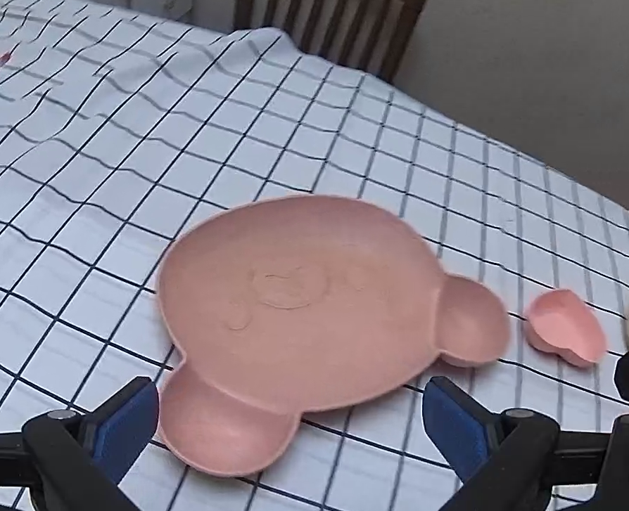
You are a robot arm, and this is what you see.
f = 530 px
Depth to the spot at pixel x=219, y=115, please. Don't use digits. four hundred seventy-eight millimetres
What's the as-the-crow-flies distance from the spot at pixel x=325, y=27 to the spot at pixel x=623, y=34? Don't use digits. six hundred ninety-six millimetres
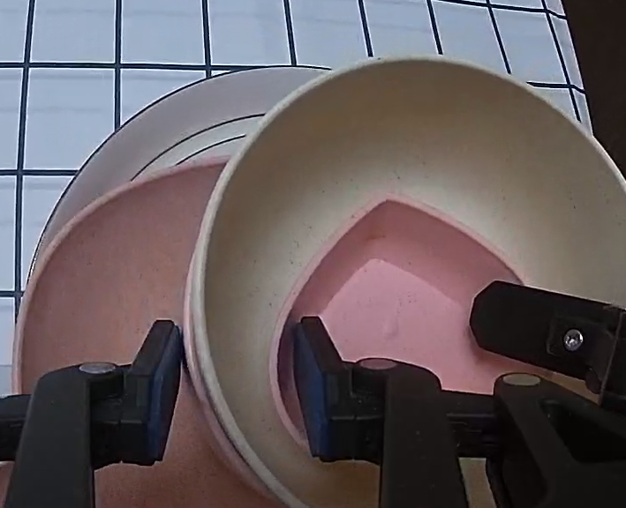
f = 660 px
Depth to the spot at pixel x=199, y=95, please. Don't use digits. two hundred thirty millimetres
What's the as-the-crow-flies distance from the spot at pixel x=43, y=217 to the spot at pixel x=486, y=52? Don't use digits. two hundred twenty-nine millimetres
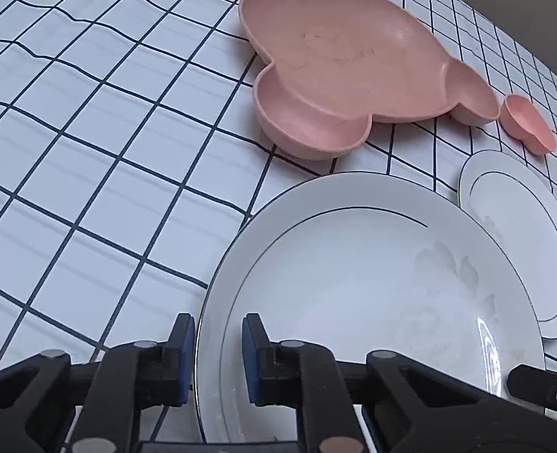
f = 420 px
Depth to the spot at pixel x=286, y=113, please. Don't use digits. two hundred forty-eight millimetres
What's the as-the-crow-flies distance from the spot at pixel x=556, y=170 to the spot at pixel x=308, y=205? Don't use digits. three hundred forty-five millimetres
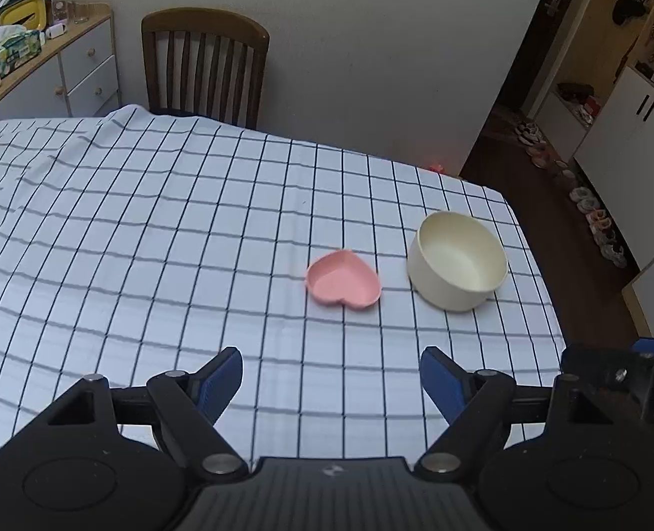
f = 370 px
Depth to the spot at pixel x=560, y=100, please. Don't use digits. two thousand two hundred twenty-six millimetres
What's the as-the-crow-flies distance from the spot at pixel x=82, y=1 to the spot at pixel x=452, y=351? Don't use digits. one thousand three hundred seventy-nine millimetres
